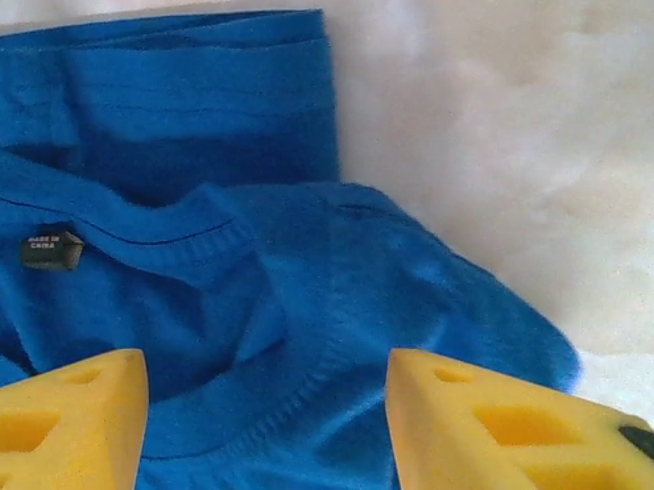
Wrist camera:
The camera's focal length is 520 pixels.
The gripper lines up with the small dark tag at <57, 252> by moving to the left.
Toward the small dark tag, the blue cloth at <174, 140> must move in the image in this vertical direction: down.
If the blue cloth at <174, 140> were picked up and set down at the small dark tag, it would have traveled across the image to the left.
